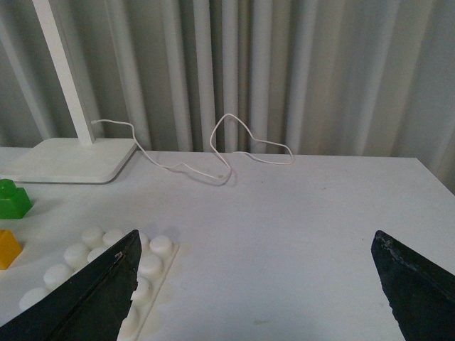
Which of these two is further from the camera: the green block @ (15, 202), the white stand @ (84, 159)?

white stand

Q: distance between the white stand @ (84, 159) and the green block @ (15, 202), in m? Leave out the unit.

0.157

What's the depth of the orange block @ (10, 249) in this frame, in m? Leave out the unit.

0.351

